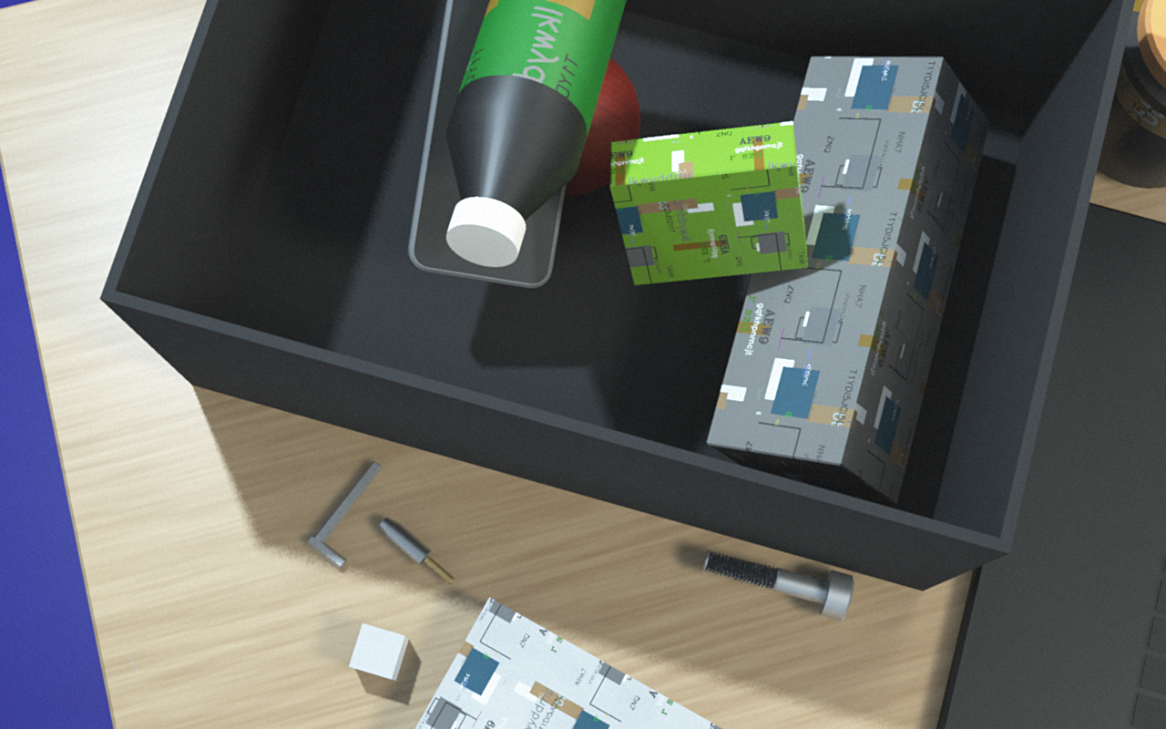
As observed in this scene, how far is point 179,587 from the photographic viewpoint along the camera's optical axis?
83.0cm

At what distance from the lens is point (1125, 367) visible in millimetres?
845

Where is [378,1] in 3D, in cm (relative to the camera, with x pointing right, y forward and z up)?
(-10.9, 89.5, 19.3)

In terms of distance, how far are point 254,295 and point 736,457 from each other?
261 mm

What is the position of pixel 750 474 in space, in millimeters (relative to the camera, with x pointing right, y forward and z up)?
(67, 672, -44)

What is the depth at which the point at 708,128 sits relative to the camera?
88.1 centimetres

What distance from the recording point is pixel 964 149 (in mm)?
820

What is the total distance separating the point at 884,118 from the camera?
2.606 ft

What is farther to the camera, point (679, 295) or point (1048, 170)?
point (679, 295)

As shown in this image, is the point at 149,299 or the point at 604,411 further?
the point at 604,411

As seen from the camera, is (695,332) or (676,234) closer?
(676,234)

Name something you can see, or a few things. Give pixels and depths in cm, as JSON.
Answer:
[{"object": "bolt", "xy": [789, 582], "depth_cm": 81.5}, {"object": "bottle", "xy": [524, 117], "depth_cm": 68.1}]

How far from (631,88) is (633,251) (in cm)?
9.8

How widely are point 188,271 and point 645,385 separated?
23.2 centimetres

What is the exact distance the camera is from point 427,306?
2.818 feet

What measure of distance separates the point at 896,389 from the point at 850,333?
41mm

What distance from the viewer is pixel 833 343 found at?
768 mm

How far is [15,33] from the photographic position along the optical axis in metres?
0.89
